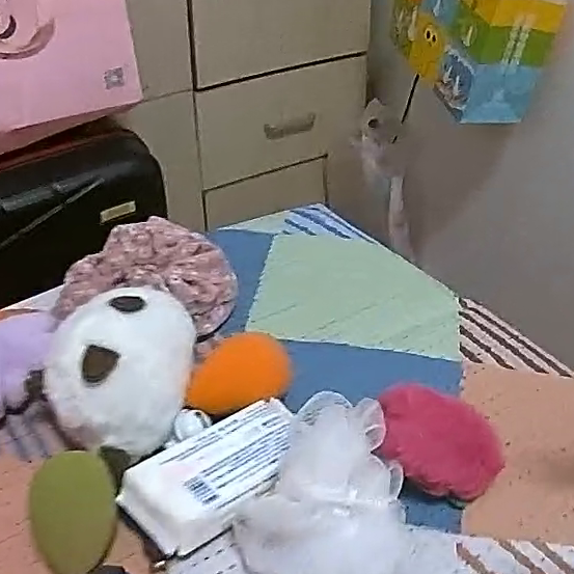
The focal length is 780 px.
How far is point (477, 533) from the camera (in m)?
0.335
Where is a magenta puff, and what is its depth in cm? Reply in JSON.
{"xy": [439, 443], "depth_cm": 32.2}
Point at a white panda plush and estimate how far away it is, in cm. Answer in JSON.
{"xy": [117, 367], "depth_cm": 33.1}
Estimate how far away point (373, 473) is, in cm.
30.6
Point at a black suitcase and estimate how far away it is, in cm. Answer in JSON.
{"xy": [25, 224], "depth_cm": 86.1}
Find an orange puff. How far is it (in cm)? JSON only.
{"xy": [238, 367], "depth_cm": 36.4}
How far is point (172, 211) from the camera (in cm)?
124.0
